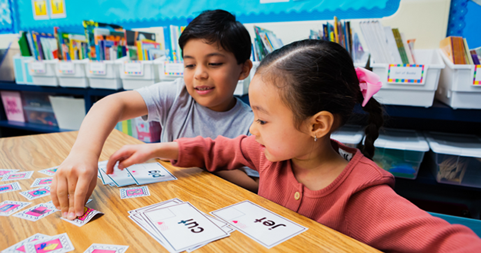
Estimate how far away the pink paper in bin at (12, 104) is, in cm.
239.6
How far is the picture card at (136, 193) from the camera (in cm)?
57.9
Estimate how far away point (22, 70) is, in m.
2.158
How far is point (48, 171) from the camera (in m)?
0.697
